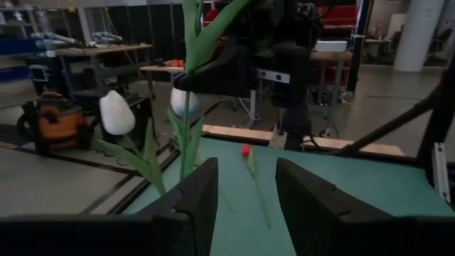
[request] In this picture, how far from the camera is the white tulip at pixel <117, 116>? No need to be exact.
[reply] 25 centimetres
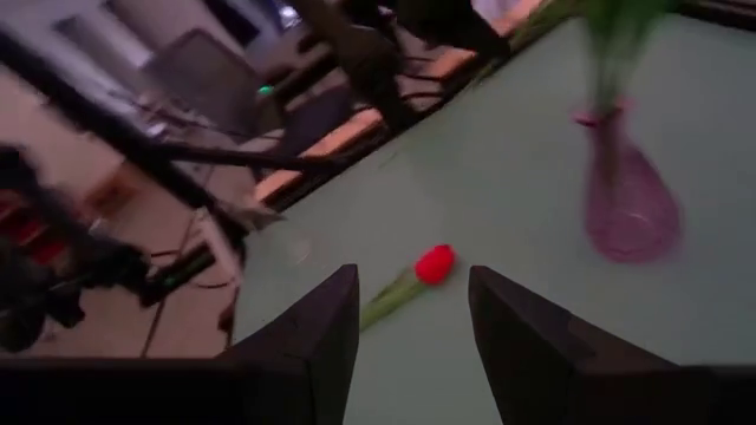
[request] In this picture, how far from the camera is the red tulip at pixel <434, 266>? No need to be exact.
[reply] 39 centimetres
